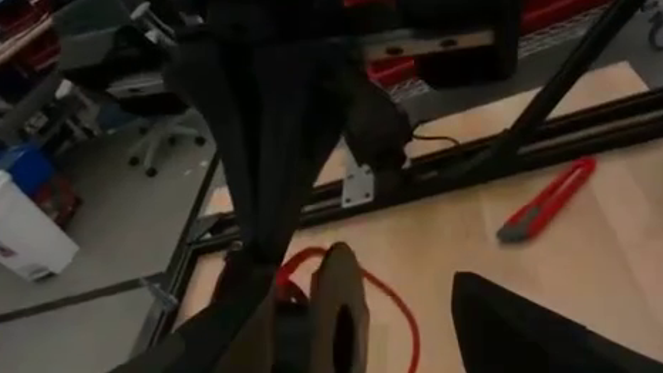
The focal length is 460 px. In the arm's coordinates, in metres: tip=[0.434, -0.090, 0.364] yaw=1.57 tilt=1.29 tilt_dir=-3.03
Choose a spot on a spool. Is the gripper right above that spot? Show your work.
Spool: at (336, 346)
Where the gripper would land: below the image
Error right in the image ~ -0.022 m
Error up in the image ~ 0.018 m
Image right, in the arm's axes = (cos(yaw), sin(yaw)) = (cos(1.57), sin(1.57)) = (0.001, 1.000)
Image up, in the arm's axes = (-sin(yaw), cos(yaw)) = (-1.000, 0.001)
Move = error right * image right + error up * image up = -0.022 * (0.001, 1.000) + 0.018 * (-1.000, 0.001) = (-0.018, -0.022) m
New position = tip + move = (0.434, -0.090) + (-0.018, -0.022) = (0.416, -0.112) m
Distance to move = sqrt((-0.018)**2 + (-0.022)**2) = 0.028 m
Lined up (within 0.02 m)? 0.028 >= 0.02, so no
